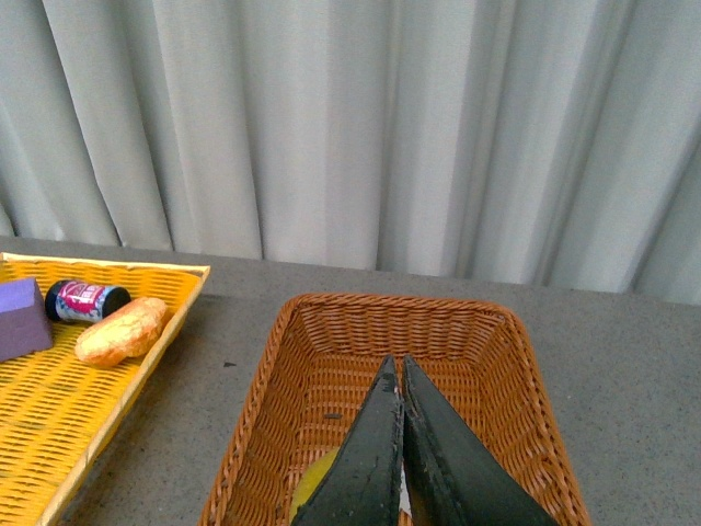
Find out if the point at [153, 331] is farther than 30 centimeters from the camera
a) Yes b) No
a
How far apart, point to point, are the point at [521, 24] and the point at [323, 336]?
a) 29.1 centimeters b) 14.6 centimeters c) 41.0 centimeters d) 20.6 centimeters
c
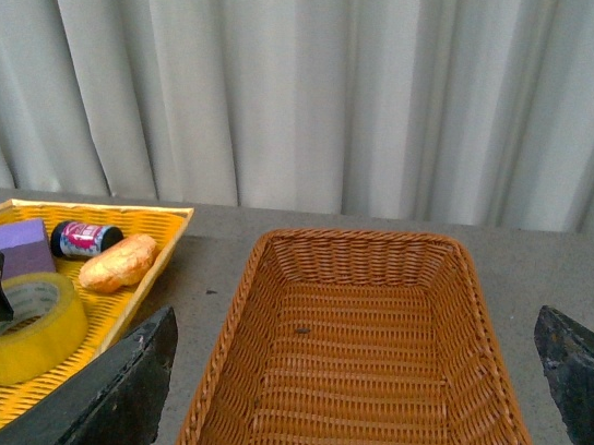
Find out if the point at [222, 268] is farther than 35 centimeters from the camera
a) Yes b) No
a
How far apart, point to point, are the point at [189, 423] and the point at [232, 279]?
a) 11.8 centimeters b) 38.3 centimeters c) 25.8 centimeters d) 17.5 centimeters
c
